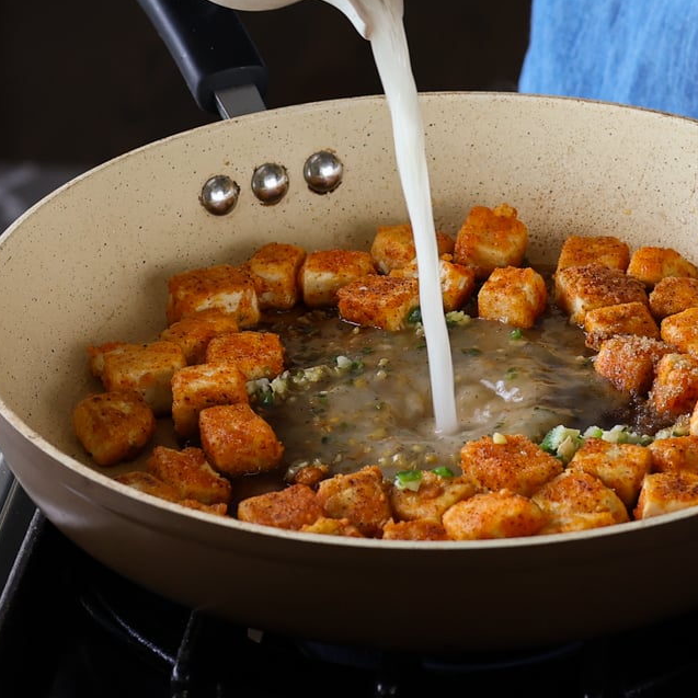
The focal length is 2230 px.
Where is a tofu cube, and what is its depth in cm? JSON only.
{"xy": [113, 426], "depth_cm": 66.8}
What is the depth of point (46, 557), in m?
0.61
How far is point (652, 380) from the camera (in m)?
0.69
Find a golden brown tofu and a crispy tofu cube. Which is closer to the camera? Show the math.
Golden brown tofu: pixel (493, 517), depth ~ 60.0 cm
Crispy tofu cube: pixel (213, 294), depth ~ 72.7 cm
Comparison: 60.0 < 72.7
Closer: golden brown tofu
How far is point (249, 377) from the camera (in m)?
0.70
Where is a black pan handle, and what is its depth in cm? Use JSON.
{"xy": [167, 7], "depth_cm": 76.4}
